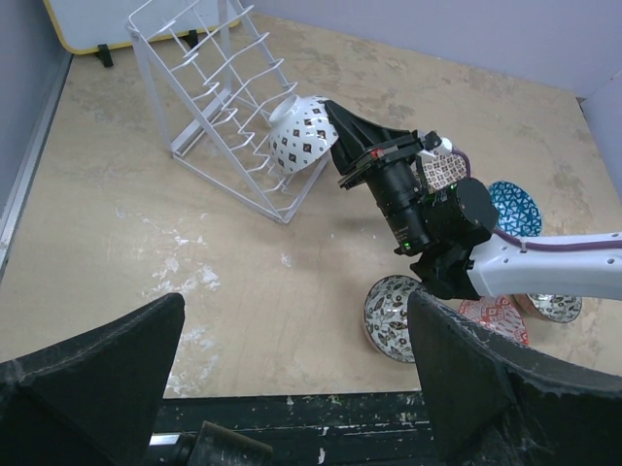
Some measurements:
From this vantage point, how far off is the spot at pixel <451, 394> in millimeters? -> 99 mm
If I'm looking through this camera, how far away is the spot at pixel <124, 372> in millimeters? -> 104 mm
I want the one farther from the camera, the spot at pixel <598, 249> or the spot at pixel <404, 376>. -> The spot at pixel <404, 376>
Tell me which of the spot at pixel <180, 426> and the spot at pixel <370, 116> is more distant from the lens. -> The spot at pixel <370, 116>
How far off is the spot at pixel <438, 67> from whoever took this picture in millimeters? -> 849 mm
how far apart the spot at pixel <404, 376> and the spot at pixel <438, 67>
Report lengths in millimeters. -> 679 mm
